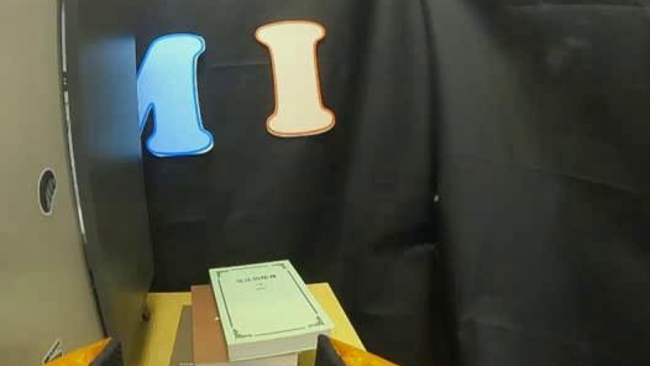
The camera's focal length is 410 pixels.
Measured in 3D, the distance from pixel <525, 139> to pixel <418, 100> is 25.9 centimeters.
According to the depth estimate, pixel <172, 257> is 81.3 centimeters from the camera.
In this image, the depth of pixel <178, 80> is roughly 73.7 centimeters.
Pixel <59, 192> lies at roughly 29.6 centimeters from the camera.
